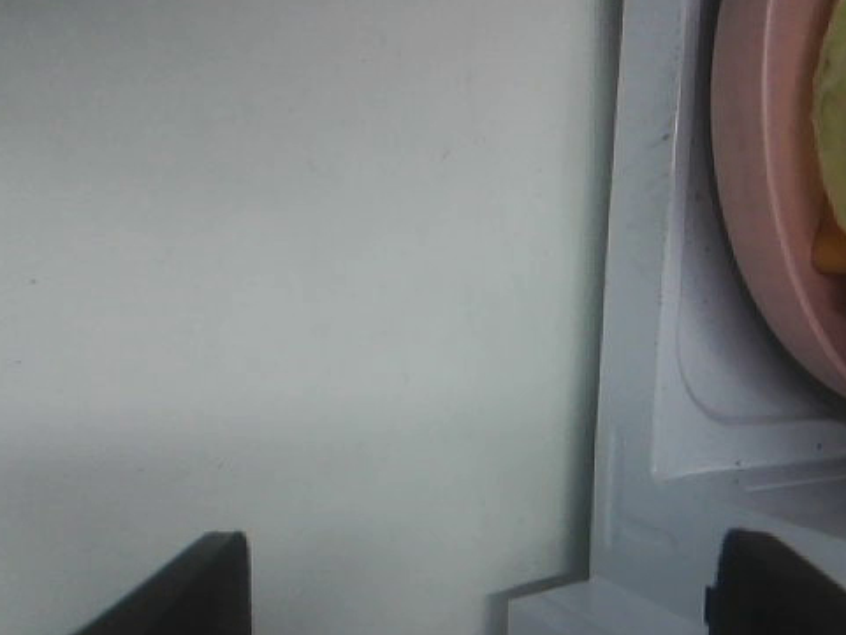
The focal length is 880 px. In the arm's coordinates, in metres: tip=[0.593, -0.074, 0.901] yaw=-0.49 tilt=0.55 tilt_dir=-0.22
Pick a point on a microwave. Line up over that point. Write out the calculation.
Microwave: pixel (722, 440)
Spot straight below the gripper: (194, 369)
Gap right in the picture ~ 0.158 m
Gap up in the picture ~ -0.030 m
Picture right, in the arm's axes = (cos(yaw), sin(yaw)) = (cos(-0.49), sin(-0.49)) = (0.882, -0.471)
Picture up, in the arm's axes = (-sin(yaw), cos(yaw)) = (0.471, 0.882)
Move = gap right * picture right + gap up * picture up = 0.158 * (0.882, -0.471) + (-0.030) * (0.471, 0.882) = (0.125, -0.101) m
Goal = tip + move = (0.593, -0.074) + (0.125, -0.101) = (0.718, -0.175) m
Distance to move = sqrt(0.125**2 + (-0.101)**2) = 0.161 m
Lined up before the move (within 0.02 m)? 0.161 >= 0.02, so no
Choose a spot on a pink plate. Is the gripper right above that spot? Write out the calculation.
Pink plate: pixel (757, 85)
Spot straight below the gripper: (194, 369)
Gap right in the picture ~ 0.126 m
Gap up in the picture ~ 0.078 m
Picture right, in the arm's axes = (cos(yaw), sin(yaw)) = (cos(-0.49), sin(-0.49)) = (0.882, -0.471)
Picture up, in the arm's axes = (-sin(yaw), cos(yaw)) = (0.471, 0.882)
Move = gap right * picture right + gap up * picture up = 0.126 * (0.882, -0.471) + 0.078 * (0.471, 0.882) = (0.148, 0.009) m
Goal = tip + move = (0.593, -0.074) + (0.148, 0.009) = (0.741, -0.065) m
Distance to move = sqrt(0.148**2 + 0.009**2) = 0.148 m
Lined up (within 0.02 m)? 0.148 >= 0.02, so no
